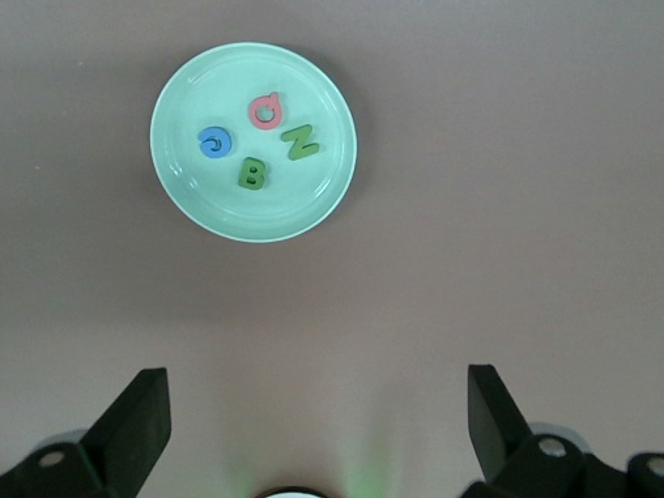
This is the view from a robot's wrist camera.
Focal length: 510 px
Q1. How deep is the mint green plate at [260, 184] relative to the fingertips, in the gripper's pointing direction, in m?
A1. 0.359

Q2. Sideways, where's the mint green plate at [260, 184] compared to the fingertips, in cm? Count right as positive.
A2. -7.9

